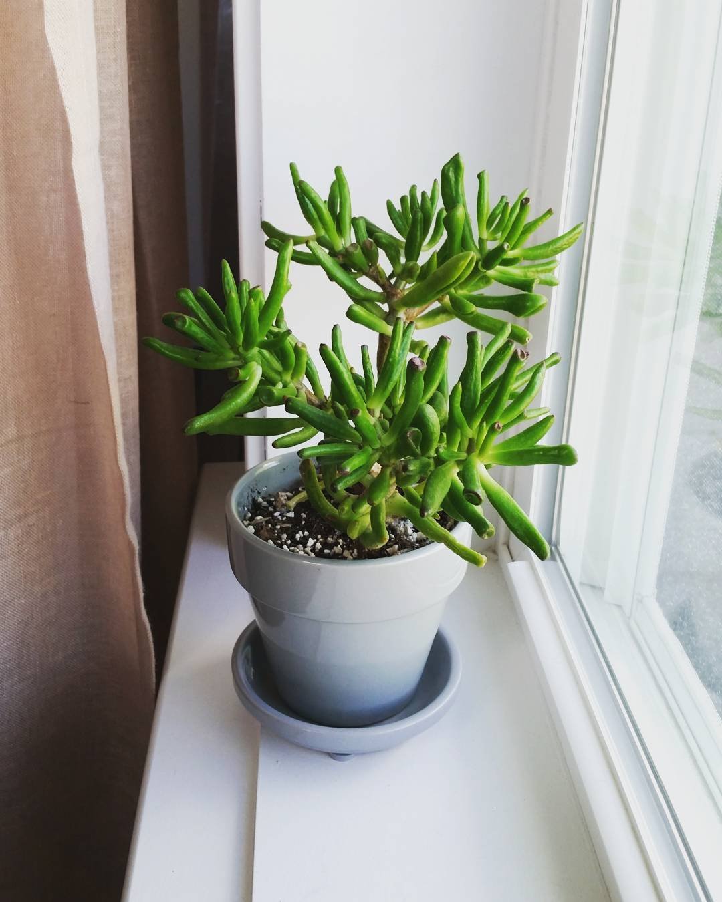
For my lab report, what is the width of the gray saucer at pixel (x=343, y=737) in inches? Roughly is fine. 5
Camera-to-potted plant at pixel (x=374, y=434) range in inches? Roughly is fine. 24
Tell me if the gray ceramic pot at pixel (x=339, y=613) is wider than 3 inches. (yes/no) yes
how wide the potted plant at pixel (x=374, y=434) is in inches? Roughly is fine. 9
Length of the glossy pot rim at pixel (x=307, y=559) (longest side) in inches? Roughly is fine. 5
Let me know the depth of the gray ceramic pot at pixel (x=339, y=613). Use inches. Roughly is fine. 25
